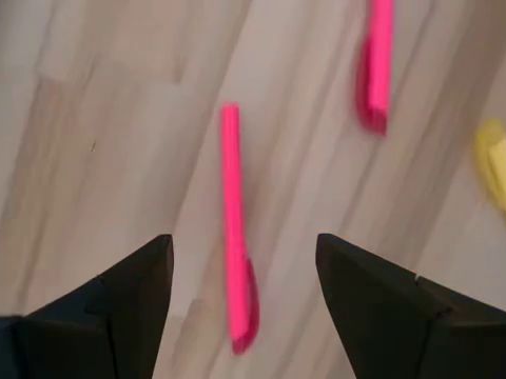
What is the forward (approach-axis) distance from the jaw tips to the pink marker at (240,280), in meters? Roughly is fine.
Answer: About 0.06m.
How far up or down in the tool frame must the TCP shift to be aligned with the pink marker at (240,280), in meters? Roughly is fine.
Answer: Down 0.05m.
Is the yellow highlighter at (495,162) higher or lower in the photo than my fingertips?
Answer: Higher.
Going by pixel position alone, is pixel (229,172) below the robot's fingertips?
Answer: No.
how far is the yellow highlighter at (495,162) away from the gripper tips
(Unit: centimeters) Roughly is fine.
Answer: About 17cm.
